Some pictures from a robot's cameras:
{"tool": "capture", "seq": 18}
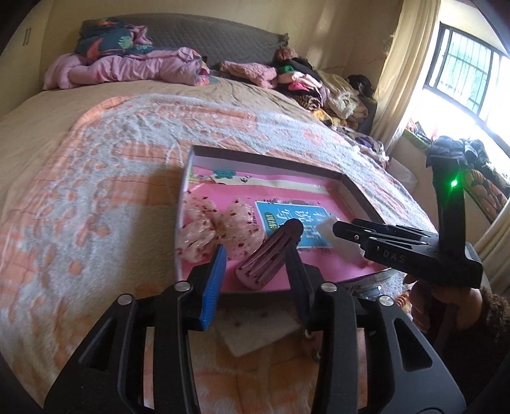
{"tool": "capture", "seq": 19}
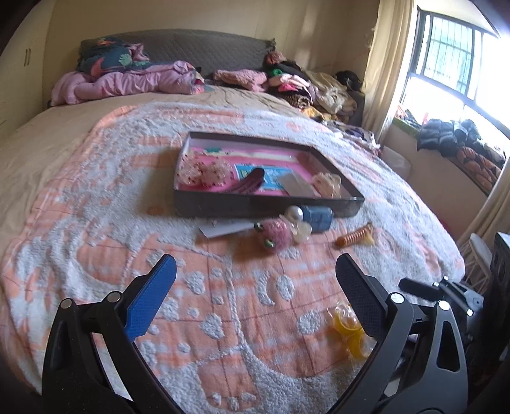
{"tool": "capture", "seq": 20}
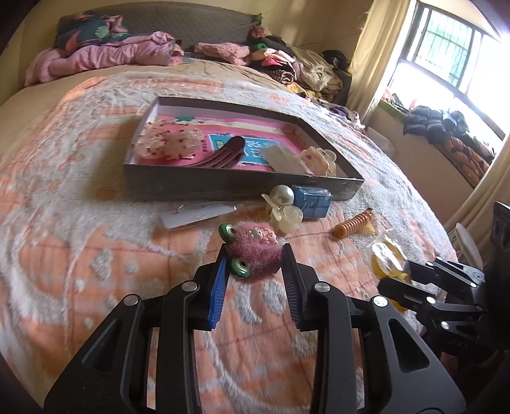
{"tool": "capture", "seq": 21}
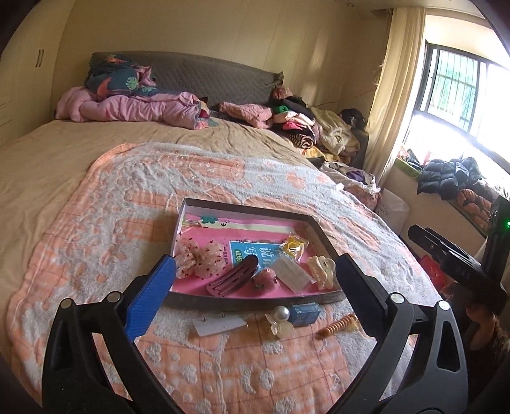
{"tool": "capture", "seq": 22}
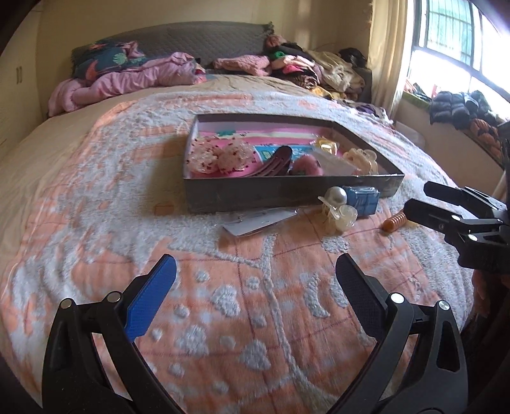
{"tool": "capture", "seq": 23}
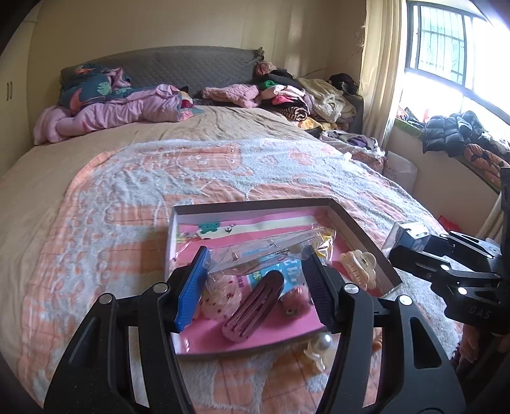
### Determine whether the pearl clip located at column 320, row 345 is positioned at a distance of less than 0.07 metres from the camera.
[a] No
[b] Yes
a

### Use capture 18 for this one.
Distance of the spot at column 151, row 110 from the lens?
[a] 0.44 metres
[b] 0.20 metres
a

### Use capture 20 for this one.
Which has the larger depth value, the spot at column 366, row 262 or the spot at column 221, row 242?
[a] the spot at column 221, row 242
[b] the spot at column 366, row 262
b

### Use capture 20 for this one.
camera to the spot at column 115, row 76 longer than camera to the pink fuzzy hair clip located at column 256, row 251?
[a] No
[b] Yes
b

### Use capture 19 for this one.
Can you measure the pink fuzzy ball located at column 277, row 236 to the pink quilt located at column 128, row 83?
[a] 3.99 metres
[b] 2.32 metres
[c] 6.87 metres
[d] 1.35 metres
d

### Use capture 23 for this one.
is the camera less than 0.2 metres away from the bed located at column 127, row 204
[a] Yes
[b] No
b

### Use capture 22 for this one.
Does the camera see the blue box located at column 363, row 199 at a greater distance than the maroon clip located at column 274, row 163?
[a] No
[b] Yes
a

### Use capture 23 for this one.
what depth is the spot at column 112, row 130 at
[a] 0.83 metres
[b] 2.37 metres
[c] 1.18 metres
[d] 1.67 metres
a

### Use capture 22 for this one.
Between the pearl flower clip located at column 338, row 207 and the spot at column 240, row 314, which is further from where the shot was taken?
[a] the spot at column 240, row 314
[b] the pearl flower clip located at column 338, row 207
b

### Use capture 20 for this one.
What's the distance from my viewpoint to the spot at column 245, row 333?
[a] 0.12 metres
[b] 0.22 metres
a

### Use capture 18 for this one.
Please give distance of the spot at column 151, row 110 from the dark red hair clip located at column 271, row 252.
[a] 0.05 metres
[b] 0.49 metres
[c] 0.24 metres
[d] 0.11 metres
b

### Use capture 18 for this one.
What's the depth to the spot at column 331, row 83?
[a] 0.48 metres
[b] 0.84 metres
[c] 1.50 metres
c

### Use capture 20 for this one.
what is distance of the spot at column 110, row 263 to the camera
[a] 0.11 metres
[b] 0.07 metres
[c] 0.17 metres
a

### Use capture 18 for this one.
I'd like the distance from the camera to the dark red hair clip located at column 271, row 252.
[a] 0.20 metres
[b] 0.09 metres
a

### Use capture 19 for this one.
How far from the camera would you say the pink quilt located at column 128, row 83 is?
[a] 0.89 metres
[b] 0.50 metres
a

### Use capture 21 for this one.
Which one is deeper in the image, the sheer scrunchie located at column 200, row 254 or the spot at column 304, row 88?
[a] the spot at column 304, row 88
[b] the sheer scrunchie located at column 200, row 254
a

